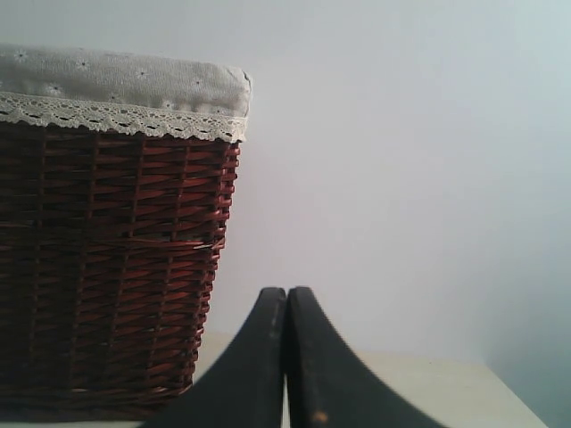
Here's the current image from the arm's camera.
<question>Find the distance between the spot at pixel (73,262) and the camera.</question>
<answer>That's 41.8 cm.</answer>
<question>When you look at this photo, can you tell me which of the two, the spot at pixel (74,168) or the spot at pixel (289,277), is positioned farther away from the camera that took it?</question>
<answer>The spot at pixel (289,277) is the more distant one.</answer>
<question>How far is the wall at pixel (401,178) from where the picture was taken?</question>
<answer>The depth is 66.0 cm.</answer>
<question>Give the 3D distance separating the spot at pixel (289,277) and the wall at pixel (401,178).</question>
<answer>About 22.9 cm.</answer>
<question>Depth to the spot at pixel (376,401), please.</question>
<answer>Around 6.7 cm.</answer>
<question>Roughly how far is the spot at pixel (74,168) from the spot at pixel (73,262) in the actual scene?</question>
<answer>They're about 9.0 cm apart.</answer>
